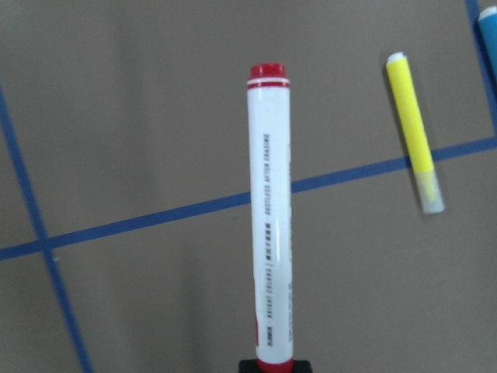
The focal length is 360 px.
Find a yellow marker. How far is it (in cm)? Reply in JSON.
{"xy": [397, 65], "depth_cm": 27.7}
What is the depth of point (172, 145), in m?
0.298
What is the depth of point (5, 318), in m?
0.313
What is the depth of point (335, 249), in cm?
30.5
